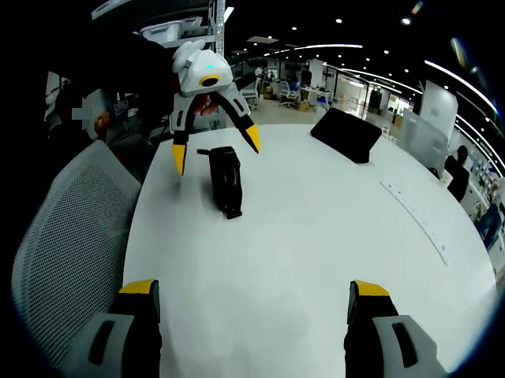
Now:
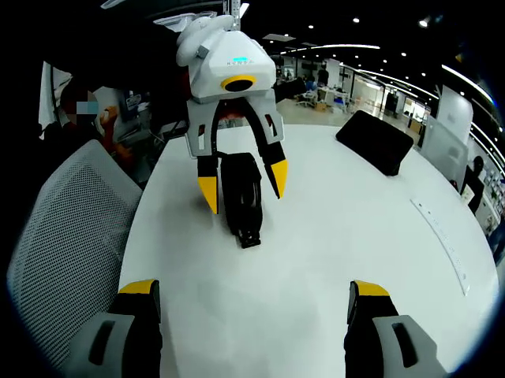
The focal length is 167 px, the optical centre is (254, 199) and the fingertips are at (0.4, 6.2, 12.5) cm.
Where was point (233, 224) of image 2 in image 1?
[220, 201]
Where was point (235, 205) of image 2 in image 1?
[220, 183]
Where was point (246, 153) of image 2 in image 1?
[228, 146]
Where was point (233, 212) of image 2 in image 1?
[218, 190]
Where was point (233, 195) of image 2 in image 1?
[218, 176]
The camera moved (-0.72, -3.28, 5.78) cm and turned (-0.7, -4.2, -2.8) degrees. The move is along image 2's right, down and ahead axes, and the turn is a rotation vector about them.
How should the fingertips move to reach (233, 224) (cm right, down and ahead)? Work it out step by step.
Match in image 1: (220, 201)
Lens distortion: small
Corrected for the turn = (220, 201) rotated by (0.7, 4.2, 2.8) degrees = (233, 198)
Parallax in y = 198 - 224 = -26 px
Pixels from centre = 198 - 199 = -1 px
Depth = (focal length * move down - pixels from centre * move ahead) / parallax = (167 * (-3.28) - (-1) * 5.78) / (-26) = (-547.76 - (-5.78)) / (-26) = -541.98 / (-26) = 20.8 cm
Right of the camera = (x - centre x) * depth / focal length = (233 - 254) * 20.8 / 167 = -2.6 cm
Down from the camera = (y - centre y) * depth / focal length = (224 - 199) * 20.8 / 167 = 3.1 cm
Offset = (right, down, depth) - fingertips = (-2.6, 3.1, 20.8) - (0.4, 6.2, 12.5) = (-3.0, -3.1, 8.3) cm
Between the fingers? no
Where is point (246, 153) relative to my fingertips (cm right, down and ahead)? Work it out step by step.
Match in image 1: (228, 146)
Lens distortion: small
Corrected for the turn = (228, 146) rotated by (0.7, 4.2, 2.8) degrees = (243, 143)
Parallax in y = 143 - 153 = -10 px
Pixels from centre = 143 - 199 = -56 px
Depth = (focal length * move down - pixels from centre * move ahead) / parallax = (167 * (-3.28) - (-56) * 5.78) / (-10) = (-547.76 - (-323.68)) / (-10) = -224.08 / (-10) = 22.4 cm
Right of the camera: about -1.0 cm
Down from the camera: about -6.5 cm
Offset = (right, down, depth) - fingertips = (-1.0, -6.5, 22.4) - (0.4, 6.2, 12.5) = (-1.4, -12.7, 9.9) cm
Between the fingers? no
